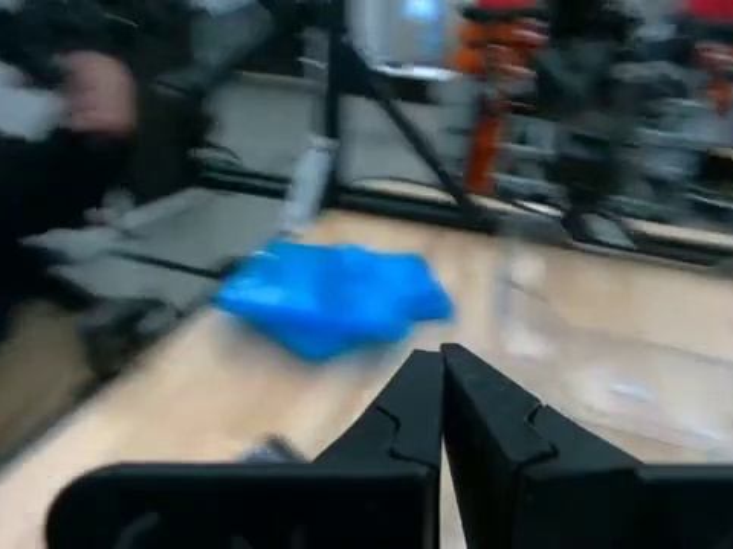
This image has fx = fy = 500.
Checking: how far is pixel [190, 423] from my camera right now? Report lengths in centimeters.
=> Around 35.5cm.
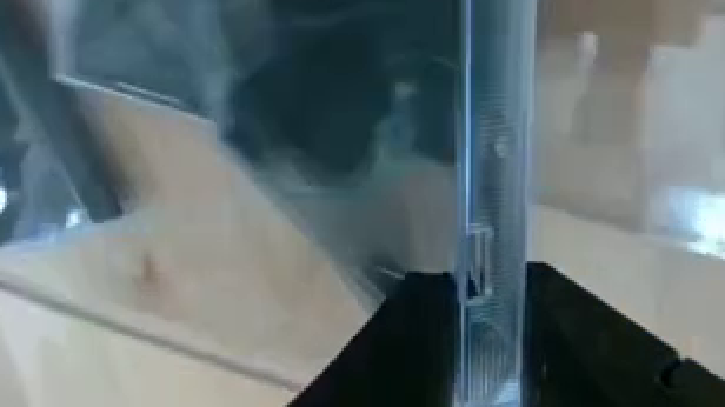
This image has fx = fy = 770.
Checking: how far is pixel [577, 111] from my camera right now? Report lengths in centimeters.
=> Around 19.2cm.
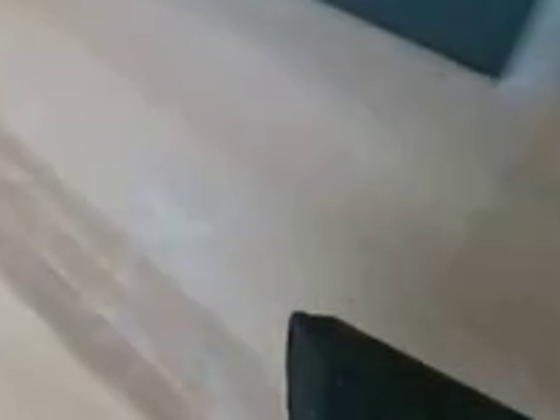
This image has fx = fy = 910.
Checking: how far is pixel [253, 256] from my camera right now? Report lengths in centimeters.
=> Around 12.0cm.
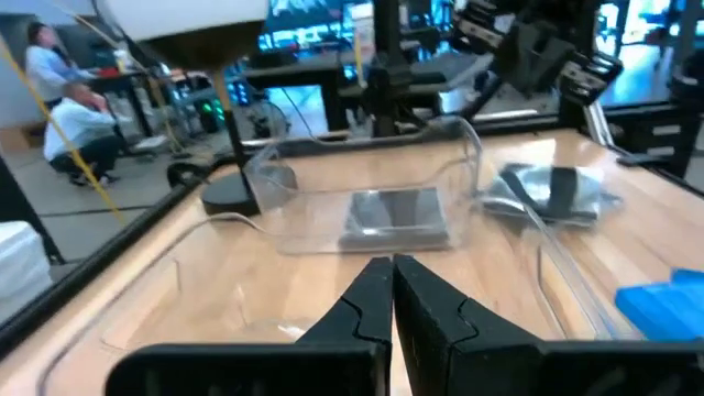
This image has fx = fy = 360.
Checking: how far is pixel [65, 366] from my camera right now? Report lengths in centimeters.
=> Around 30.7cm.
